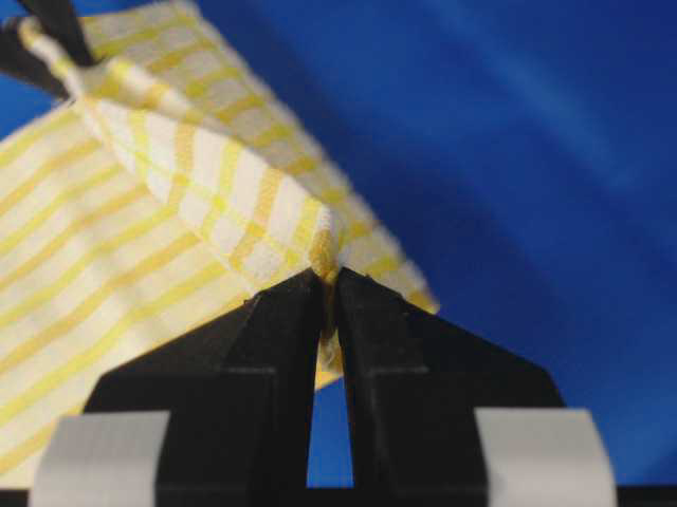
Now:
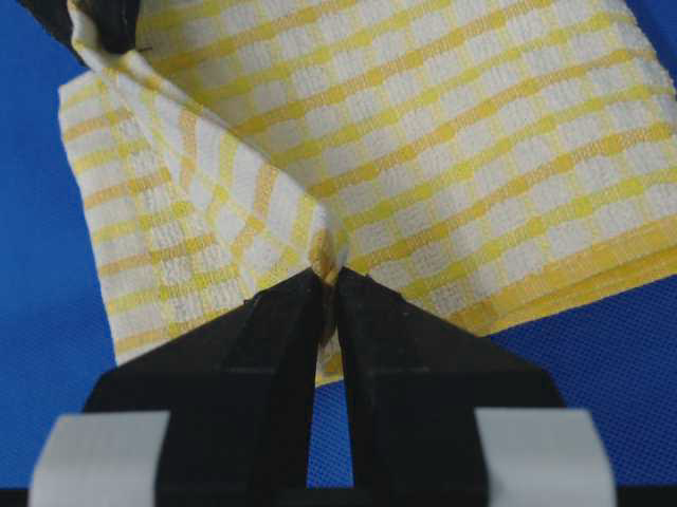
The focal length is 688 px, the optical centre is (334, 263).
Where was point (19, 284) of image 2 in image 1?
out of view
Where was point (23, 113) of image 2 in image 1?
out of view
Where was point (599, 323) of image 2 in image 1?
out of view
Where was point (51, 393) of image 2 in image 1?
out of view
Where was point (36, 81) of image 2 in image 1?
out of view
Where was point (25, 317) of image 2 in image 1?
out of view
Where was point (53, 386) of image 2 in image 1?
out of view
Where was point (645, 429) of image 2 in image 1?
out of view
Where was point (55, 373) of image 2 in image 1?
out of view
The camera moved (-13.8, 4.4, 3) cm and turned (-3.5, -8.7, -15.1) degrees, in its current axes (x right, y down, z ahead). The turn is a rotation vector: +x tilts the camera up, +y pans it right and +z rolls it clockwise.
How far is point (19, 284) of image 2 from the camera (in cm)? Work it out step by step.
Same point in image 1: out of view, so can't triangulate
Estimated depth ≈ 24.7 cm
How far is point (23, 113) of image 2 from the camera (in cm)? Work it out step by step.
Same point in image 1: out of view, so can't triangulate
Estimated depth ≈ 26.4 cm
